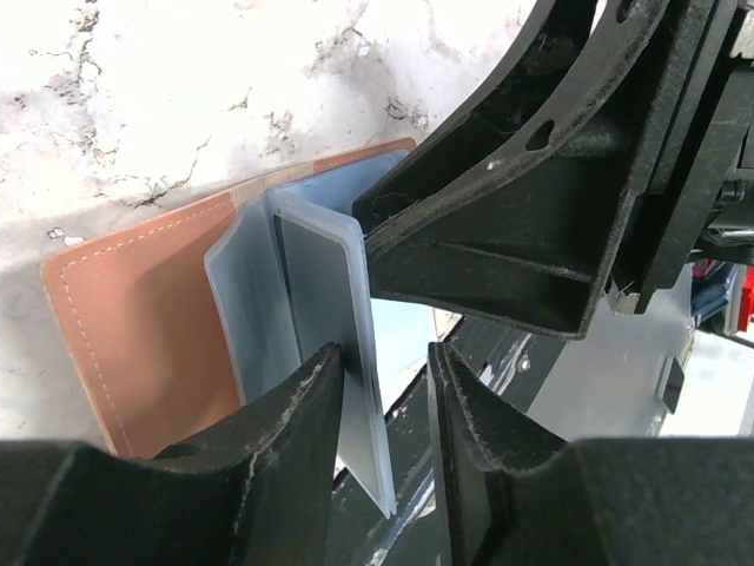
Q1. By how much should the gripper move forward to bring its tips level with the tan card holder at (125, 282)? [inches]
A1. about 0.4 inches

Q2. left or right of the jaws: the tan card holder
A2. left

